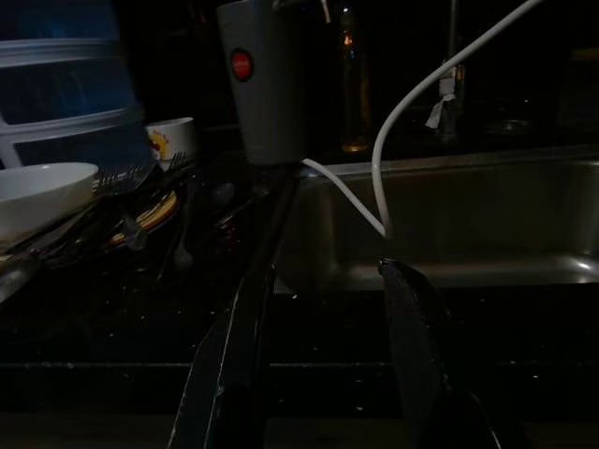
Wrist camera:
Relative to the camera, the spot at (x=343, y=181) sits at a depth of 61.1 cm.
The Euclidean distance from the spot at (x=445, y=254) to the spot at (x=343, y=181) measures 21.5 cm.
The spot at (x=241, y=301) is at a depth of 8.2 cm.
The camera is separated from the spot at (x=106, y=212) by 37.4 cm.
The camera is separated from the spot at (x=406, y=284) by 9.0 cm.
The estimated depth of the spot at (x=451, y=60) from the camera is 49.5 cm.
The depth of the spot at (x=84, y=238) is 33.4 cm.
